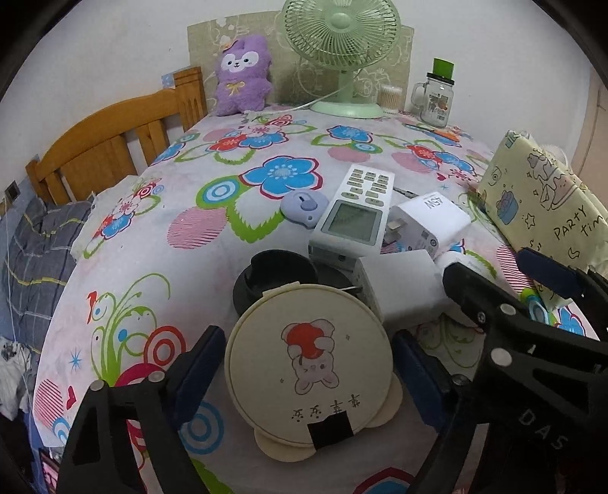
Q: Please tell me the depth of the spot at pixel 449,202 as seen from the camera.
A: 0.161 m.
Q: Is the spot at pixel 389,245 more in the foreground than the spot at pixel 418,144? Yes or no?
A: Yes.
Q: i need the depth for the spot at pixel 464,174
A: 0.262 m.
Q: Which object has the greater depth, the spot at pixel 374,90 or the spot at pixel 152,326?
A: The spot at pixel 374,90.
